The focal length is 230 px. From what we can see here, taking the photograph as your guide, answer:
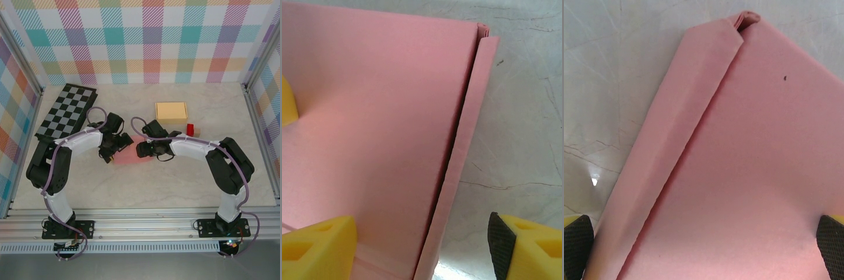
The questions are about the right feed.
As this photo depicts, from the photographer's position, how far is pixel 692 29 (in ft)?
0.25

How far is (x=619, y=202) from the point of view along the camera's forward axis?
7.7cm

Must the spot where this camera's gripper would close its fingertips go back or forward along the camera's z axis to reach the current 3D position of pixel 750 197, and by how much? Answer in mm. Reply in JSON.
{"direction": "back", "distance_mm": 18}

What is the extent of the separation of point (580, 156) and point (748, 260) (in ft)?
0.25

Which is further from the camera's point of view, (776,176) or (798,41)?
(798,41)

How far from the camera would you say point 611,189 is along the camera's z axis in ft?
0.33

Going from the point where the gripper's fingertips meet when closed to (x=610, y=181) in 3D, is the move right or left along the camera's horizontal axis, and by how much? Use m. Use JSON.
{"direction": "left", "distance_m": 0.041}

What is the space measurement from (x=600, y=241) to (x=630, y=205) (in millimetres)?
32

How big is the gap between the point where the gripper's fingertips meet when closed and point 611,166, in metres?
0.05

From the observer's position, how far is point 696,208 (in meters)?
0.07

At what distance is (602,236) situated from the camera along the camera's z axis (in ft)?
0.27

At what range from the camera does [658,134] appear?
68 millimetres

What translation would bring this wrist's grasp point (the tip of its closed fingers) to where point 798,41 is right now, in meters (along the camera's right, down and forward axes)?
(0.042, -0.080, 0.009)

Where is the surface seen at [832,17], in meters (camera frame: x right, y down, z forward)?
(0.058, -0.055, 0.103)

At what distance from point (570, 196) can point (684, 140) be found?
0.215 ft

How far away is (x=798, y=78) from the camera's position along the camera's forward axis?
6.6 centimetres

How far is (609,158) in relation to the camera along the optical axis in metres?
0.10

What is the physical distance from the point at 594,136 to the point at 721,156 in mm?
53

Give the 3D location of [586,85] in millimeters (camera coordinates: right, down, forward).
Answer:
(-42, -19, 82)

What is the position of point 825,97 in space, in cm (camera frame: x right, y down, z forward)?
(3.8, -1.3, 7.1)

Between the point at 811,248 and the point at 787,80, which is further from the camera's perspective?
the point at 811,248

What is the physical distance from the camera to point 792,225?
3.33 inches

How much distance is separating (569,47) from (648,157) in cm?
4.7

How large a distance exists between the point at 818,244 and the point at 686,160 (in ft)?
0.23

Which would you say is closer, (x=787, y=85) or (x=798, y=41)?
(x=787, y=85)
